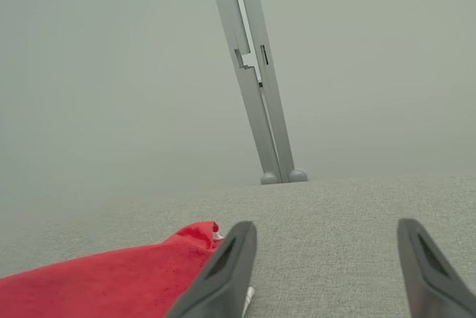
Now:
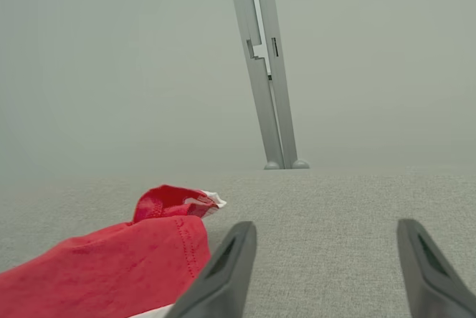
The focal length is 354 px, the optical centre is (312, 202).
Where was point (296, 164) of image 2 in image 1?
[293, 173]
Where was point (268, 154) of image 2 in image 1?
[264, 165]
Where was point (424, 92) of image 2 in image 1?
[421, 92]
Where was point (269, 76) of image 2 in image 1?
[259, 84]
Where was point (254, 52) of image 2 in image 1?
[243, 61]
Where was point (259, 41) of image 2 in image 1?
[247, 50]
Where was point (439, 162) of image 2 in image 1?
[442, 163]
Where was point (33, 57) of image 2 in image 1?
[17, 79]
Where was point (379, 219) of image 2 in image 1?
[382, 238]
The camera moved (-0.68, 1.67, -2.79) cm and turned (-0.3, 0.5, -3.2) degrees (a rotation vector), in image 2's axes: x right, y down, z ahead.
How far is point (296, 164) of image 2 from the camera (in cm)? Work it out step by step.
In image 1: (293, 173)
Lens distortion: small
With the camera's turn undone = (293, 173) rotated by (0.3, -0.5, 3.2) degrees = (292, 170)
Disparity in y = 170 − 164 = 6 px, too small to triangulate
Depth by eye ≈ 81.9 cm
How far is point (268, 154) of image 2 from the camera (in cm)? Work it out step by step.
In image 1: (264, 165)
Lens distortion: small
With the camera's turn undone = (264, 165) rotated by (0.3, -0.5, 3.2) degrees = (263, 160)
Disparity in y = 160 − 154 = 6 px, too small to triangulate
Depth by eye ≈ 81.7 cm
